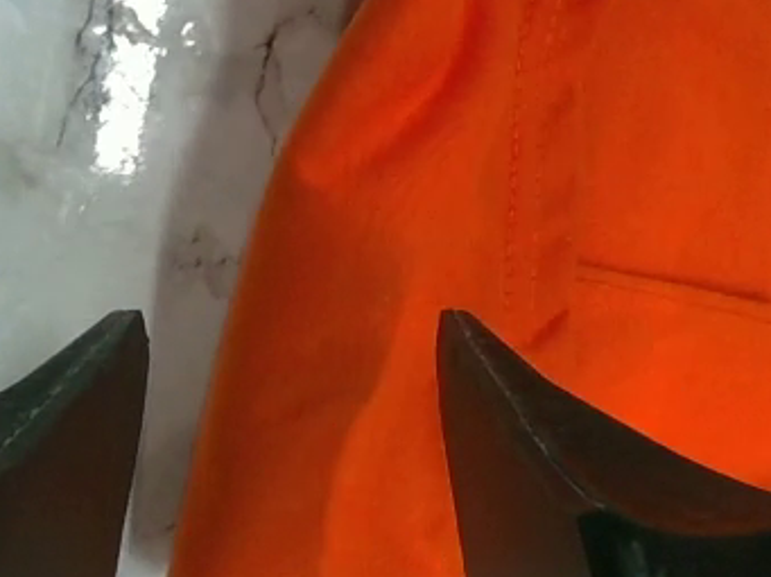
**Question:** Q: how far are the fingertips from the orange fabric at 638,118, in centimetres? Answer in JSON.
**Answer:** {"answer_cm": 13.5}

